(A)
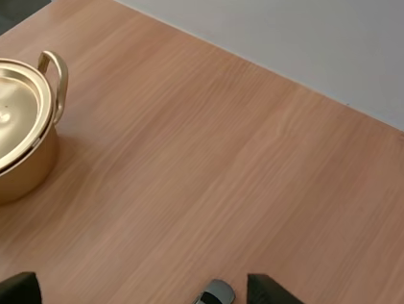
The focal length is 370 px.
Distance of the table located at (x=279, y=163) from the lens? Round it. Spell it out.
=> Sixteen inches
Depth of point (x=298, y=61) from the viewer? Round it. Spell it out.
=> Eighteen inches
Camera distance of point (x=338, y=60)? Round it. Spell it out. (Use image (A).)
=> Seventeen inches
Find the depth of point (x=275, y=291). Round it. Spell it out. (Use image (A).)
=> Four inches
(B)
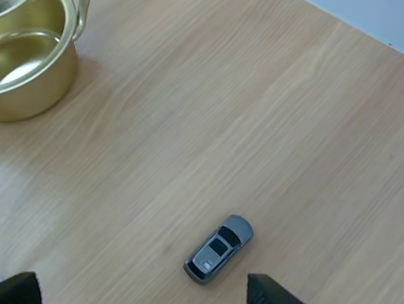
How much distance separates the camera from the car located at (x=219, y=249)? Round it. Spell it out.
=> Twelve inches
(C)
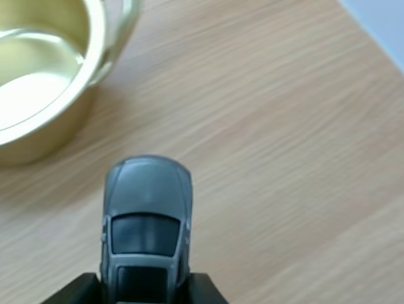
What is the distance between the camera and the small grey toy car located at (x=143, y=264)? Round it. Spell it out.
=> Four inches
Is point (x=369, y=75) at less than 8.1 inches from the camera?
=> Nope
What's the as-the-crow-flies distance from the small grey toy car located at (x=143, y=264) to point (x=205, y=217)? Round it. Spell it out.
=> Six inches
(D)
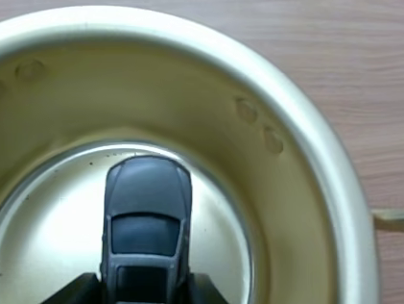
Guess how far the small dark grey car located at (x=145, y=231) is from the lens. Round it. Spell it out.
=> Four inches
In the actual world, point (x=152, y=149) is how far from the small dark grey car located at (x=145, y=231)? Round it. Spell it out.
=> Three inches
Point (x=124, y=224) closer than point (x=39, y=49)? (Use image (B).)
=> Yep
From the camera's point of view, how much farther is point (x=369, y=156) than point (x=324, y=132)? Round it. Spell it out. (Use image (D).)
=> Three inches
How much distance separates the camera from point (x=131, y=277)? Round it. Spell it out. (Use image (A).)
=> Thirteen inches
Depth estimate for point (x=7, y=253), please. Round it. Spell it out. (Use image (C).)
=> Nine inches
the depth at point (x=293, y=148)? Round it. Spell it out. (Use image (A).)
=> Seventeen inches
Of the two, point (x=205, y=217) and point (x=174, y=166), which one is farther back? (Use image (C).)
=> Point (x=205, y=217)
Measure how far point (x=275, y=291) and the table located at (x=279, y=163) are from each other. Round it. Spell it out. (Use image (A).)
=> Thirteen inches
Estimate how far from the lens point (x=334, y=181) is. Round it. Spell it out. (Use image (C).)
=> Eleven inches
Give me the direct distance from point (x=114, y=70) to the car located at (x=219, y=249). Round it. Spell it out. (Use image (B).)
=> Nine inches
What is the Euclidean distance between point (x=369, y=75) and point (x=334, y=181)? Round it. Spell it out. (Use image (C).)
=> Four inches
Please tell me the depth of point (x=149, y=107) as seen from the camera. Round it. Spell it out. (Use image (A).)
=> Eighteen inches
